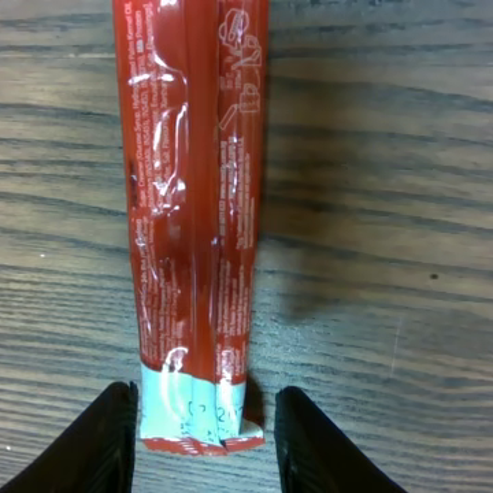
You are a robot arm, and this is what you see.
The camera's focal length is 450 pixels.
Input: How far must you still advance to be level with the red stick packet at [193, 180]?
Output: Approximately 1.2 cm.
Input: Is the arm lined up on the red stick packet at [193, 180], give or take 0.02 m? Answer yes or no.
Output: No.
